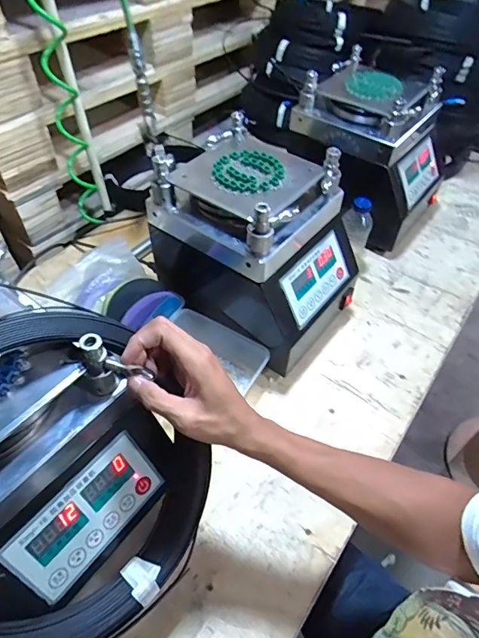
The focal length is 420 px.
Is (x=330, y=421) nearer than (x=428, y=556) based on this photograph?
No

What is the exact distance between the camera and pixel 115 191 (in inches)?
39.41

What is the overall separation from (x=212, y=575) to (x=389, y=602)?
0.256 metres

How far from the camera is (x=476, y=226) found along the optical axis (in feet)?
3.245

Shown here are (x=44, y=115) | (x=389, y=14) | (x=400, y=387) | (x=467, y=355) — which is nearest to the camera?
(x=400, y=387)

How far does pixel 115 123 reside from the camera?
1.001m

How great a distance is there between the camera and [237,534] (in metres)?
0.556

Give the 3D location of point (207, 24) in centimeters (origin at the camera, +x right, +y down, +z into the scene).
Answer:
(-8.9, -81.9, 117.8)

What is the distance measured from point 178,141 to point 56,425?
0.940 meters

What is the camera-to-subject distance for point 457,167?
1079 mm

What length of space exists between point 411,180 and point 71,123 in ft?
2.253

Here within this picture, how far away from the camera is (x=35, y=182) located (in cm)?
89.3

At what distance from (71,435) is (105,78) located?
0.825 meters

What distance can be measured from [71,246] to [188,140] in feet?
1.563

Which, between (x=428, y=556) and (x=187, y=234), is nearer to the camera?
(x=428, y=556)

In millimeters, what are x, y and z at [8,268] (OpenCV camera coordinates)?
(-517, -114, 950)

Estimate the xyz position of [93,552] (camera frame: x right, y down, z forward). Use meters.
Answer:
(-0.148, 0.236, 0.429)

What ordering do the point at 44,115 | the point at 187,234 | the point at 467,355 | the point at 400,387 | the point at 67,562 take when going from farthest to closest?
the point at 467,355 → the point at 44,115 → the point at 400,387 → the point at 187,234 → the point at 67,562

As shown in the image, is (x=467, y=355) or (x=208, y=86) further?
(x=467, y=355)

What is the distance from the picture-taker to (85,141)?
857mm

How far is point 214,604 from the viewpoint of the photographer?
1.664 feet

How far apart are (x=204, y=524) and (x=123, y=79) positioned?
88.6 centimetres

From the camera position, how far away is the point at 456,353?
167.0 centimetres
